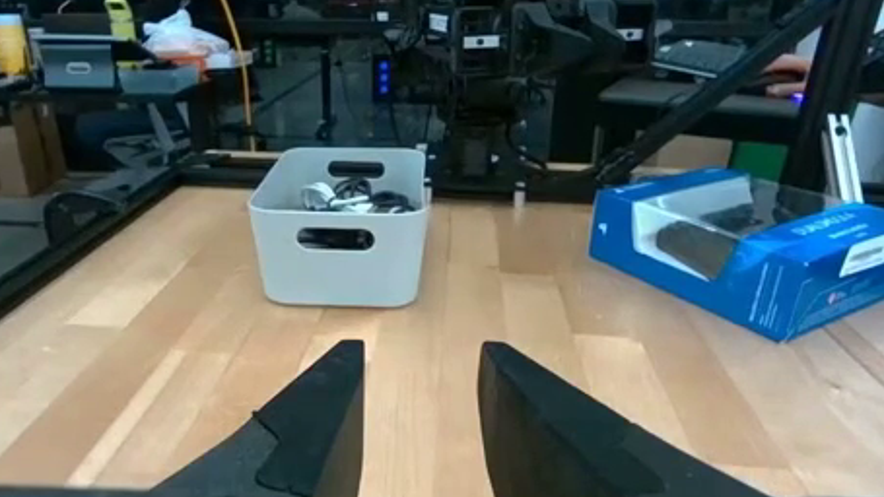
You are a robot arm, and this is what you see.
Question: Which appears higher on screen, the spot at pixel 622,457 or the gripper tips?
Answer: The gripper tips

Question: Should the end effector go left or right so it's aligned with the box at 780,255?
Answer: Right

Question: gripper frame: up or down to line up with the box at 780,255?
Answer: Down

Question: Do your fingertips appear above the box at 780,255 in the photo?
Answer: No

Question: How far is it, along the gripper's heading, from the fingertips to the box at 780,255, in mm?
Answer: 318 millimeters

